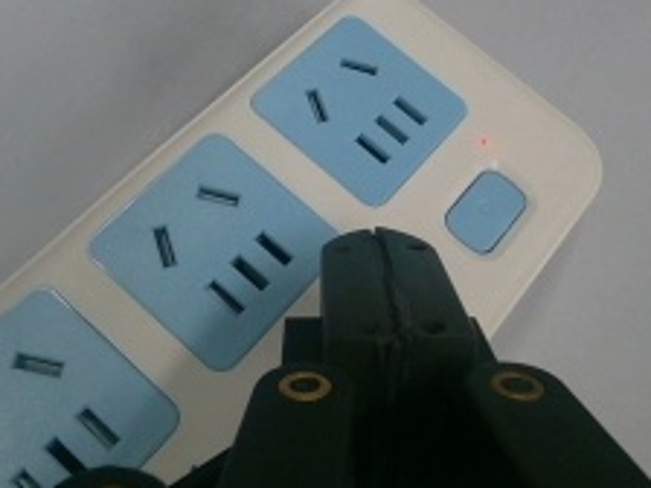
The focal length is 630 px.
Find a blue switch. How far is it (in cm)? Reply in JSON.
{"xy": [483, 216], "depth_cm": 12.4}
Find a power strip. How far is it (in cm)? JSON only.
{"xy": [376, 132], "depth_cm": 12.7}
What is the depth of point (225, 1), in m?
0.17
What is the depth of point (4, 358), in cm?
10.1
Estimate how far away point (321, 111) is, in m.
0.13
